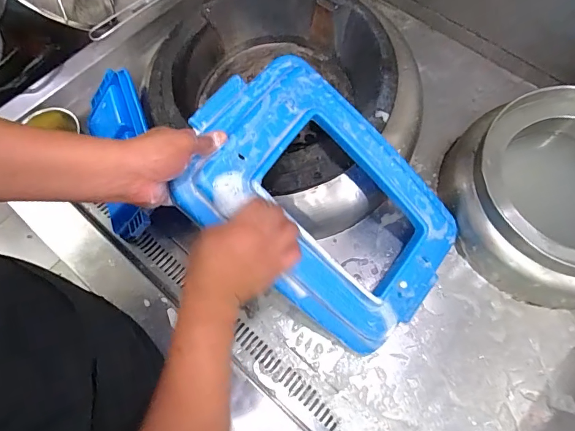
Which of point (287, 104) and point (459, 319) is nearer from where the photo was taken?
point (287, 104)

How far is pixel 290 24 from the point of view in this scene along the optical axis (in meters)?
0.81

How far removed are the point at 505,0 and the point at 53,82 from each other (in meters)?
0.99

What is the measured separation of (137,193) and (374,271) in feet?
1.45

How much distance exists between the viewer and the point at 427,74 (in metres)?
0.87

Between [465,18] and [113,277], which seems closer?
[113,277]

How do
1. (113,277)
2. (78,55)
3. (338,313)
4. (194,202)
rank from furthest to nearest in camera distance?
(78,55) → (113,277) → (338,313) → (194,202)

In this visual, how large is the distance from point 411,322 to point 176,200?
0.44 metres

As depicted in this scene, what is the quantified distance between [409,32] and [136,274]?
786 mm

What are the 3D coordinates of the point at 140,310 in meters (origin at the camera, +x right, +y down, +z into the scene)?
(-0.235, 0.152, 0.628)

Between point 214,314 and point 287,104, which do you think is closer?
point 214,314

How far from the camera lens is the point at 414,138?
702 millimetres

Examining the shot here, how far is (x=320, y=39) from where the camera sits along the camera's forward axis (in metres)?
0.81

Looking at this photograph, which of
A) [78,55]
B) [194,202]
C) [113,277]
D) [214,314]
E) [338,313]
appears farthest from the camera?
[78,55]

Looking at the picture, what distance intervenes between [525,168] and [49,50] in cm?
94.9

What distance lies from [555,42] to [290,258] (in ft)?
2.61

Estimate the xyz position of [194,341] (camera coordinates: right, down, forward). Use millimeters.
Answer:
(-94, 128, 396)

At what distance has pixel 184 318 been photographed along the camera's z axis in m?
0.41

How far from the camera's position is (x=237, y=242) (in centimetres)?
43.0

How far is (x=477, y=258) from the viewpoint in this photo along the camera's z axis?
666 millimetres

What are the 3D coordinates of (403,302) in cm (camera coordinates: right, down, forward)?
(18.0, 13.4, 60.9)

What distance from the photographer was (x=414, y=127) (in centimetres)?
70.2

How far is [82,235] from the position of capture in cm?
66.7
